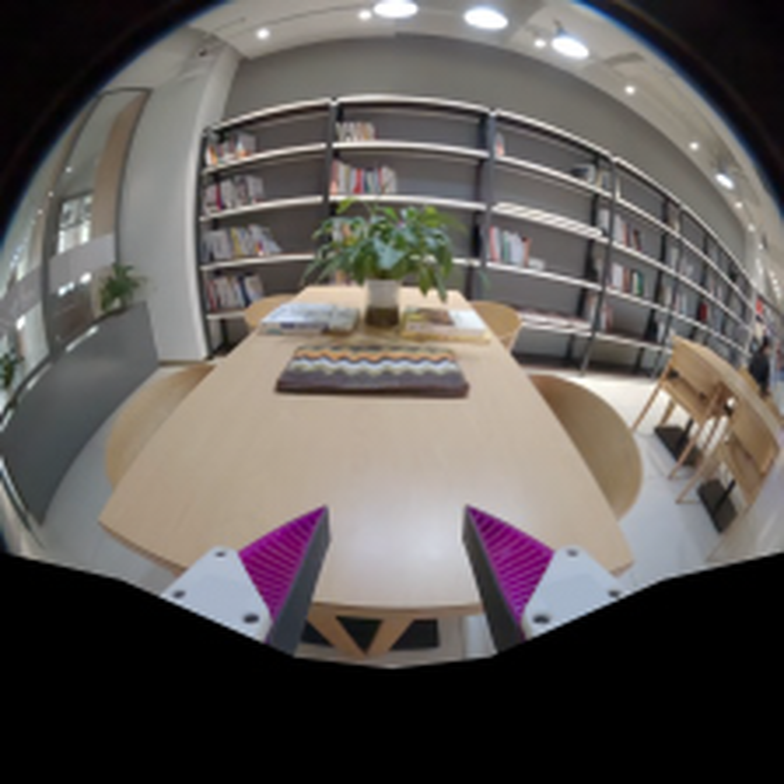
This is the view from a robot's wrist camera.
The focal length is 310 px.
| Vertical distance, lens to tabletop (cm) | 28.0 |
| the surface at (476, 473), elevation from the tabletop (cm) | 0.0 |
